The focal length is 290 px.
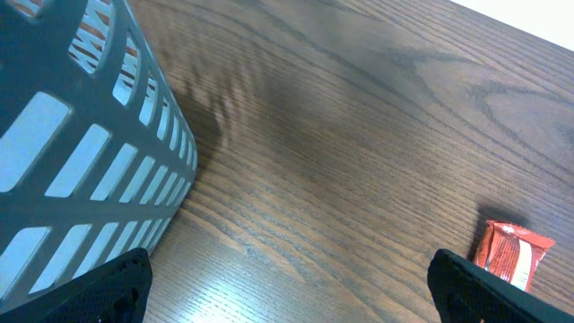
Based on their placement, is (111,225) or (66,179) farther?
(111,225)

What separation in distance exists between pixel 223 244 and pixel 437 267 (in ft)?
0.679

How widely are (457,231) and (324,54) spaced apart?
22.3 cm

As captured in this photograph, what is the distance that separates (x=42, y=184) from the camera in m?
0.092

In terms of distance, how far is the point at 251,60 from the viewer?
30.3 cm

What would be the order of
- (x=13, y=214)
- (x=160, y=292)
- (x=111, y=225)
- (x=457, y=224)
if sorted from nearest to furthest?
1. (x=13, y=214)
2. (x=111, y=225)
3. (x=160, y=292)
4. (x=457, y=224)

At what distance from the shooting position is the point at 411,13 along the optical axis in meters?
0.328

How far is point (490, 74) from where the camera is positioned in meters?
0.316

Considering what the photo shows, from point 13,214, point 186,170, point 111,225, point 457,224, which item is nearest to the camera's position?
point 13,214

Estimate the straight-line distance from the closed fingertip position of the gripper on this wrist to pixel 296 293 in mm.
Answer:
185

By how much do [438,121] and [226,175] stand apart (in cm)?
22.3

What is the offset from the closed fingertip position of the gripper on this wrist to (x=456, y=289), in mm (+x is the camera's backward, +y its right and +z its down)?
(14, 48, 2)

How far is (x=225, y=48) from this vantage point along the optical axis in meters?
0.304

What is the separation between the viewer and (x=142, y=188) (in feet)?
0.539

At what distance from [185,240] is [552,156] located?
0.377 metres

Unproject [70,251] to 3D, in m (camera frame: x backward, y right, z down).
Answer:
(-0.121, -0.091, 0.037)

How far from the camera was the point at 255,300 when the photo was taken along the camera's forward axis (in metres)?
0.257

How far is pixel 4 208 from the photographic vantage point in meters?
0.082

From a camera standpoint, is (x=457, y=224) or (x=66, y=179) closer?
(x=66, y=179)

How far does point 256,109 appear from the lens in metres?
0.292

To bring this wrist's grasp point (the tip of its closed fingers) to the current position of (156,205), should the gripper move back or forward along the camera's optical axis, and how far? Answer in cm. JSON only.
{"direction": "forward", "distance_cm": 10.3}

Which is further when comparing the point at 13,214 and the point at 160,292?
the point at 160,292

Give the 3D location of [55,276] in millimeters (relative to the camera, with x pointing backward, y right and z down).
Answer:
(-118, -95, 47)

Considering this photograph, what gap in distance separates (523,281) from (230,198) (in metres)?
0.255

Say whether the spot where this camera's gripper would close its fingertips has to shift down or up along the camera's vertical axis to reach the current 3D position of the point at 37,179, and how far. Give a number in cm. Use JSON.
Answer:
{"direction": "up", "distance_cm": 2.8}

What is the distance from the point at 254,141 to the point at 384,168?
0.429 feet

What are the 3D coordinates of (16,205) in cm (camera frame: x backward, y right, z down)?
(-8.6, -8.1, 1.3)
